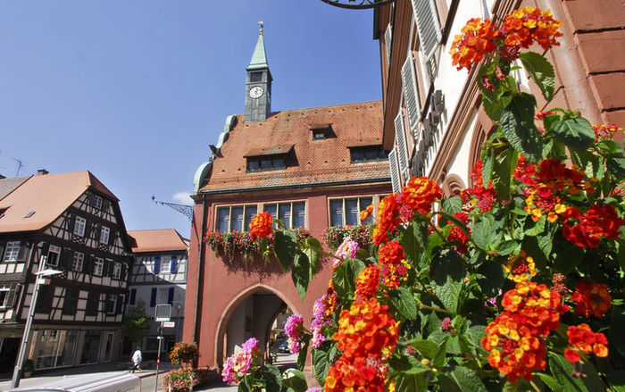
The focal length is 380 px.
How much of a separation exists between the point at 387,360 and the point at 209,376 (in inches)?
483

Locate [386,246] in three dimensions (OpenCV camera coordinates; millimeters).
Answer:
(355, 241, 1826)

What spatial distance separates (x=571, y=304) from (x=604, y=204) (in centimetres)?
41

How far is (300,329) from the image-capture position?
7.54 feet

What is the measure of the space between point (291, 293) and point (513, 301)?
1148 cm

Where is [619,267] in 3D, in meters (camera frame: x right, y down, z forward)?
(1.13, 0.26, 1.39)

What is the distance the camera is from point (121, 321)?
23594mm

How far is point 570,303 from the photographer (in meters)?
1.40

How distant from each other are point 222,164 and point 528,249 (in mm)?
14086

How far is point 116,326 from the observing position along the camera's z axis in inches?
915

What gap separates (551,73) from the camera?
128cm

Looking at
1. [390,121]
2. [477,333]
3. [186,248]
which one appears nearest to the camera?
[477,333]

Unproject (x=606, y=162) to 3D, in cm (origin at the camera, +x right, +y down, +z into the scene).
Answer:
(105, -12, 136)

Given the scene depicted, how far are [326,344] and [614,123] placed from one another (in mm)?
1976

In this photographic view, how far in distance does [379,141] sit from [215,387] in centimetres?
979

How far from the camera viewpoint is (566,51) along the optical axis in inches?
92.2

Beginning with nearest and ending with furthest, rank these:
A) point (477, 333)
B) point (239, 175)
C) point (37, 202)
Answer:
point (477, 333), point (239, 175), point (37, 202)

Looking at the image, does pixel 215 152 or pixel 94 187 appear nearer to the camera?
pixel 215 152

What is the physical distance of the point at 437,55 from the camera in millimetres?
5109

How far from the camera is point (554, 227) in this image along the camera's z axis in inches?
50.1

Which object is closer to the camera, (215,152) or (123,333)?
(215,152)

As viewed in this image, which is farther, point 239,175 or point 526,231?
point 239,175

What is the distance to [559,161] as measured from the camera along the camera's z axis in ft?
4.35
